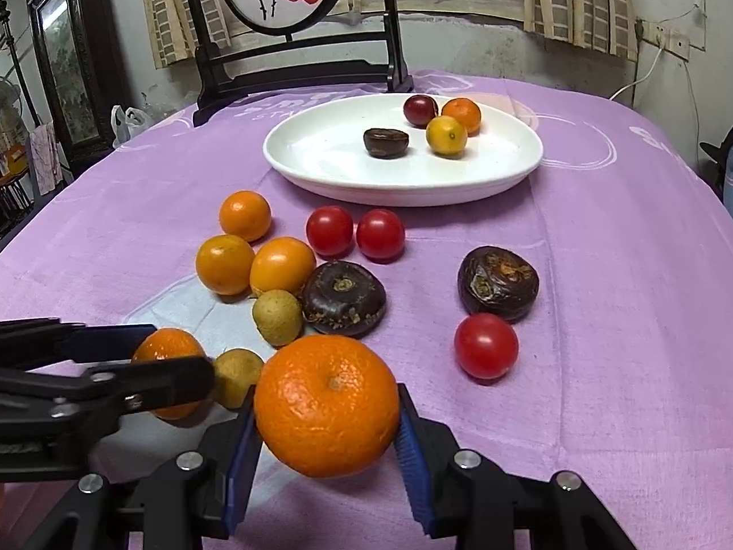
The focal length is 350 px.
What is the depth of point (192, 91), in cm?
121.0
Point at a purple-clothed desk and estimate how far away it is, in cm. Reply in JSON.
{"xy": [618, 390], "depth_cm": 12.2}
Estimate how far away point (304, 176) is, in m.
0.23
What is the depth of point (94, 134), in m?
1.26
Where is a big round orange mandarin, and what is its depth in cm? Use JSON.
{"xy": [326, 407], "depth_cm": 9.1}
